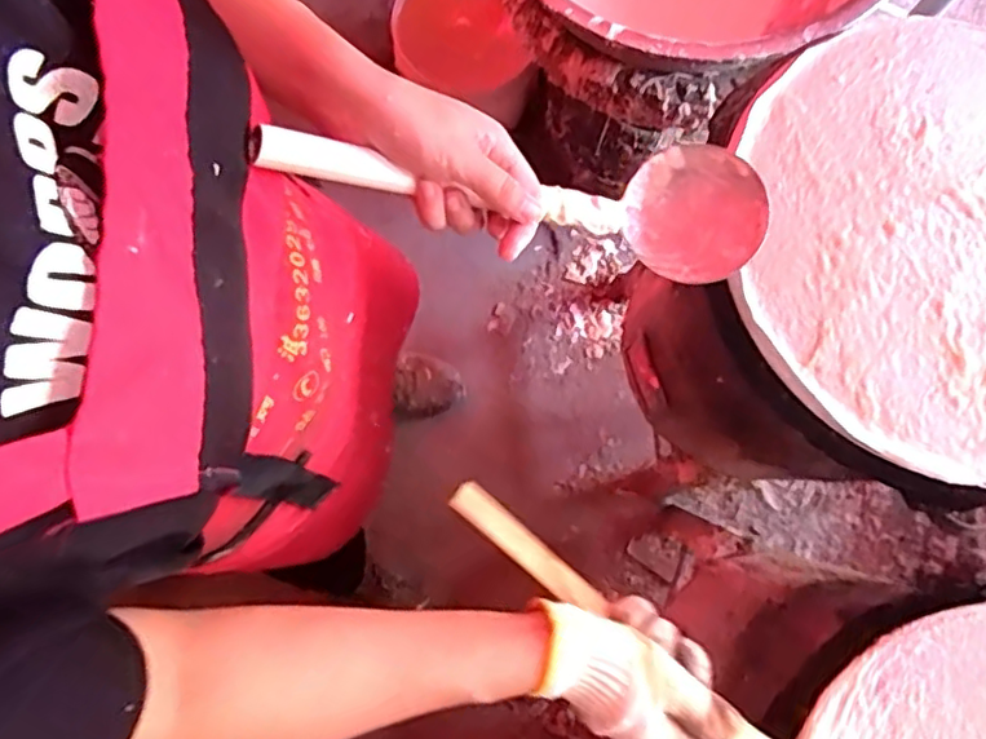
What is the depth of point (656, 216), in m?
0.408
